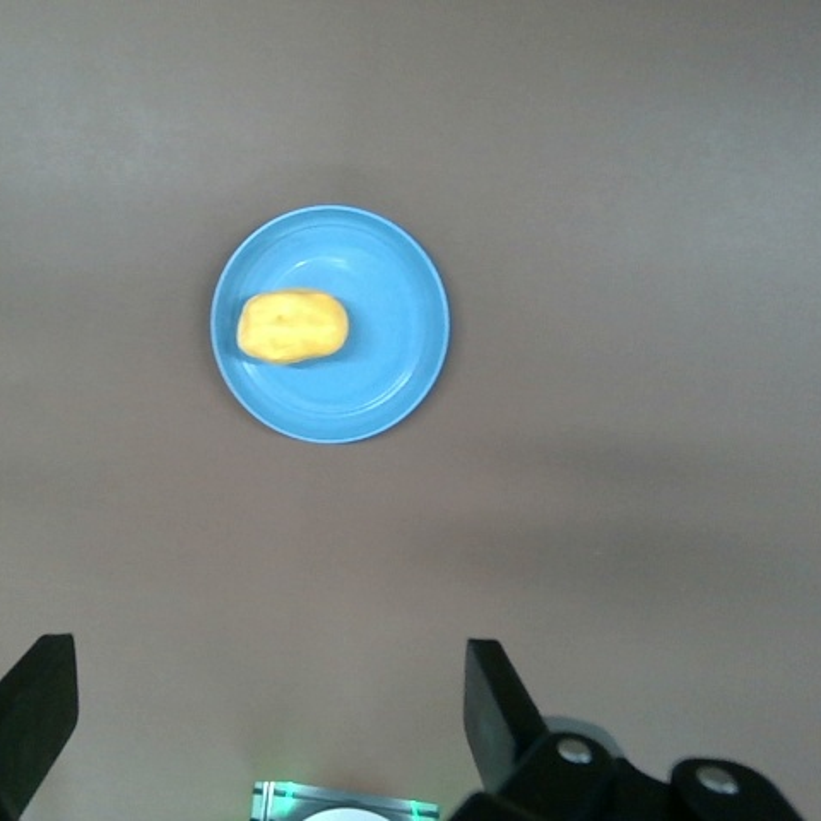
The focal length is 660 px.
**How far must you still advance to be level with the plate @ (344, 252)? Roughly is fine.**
About 16 in

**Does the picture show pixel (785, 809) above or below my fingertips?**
Below

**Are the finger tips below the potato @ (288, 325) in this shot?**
Yes

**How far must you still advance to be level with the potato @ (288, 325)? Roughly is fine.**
About 15 in

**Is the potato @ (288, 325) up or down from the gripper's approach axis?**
Up

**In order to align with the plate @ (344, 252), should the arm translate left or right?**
Right

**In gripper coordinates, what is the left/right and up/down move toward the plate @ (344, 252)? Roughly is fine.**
Right: 1 in and up: 6 in

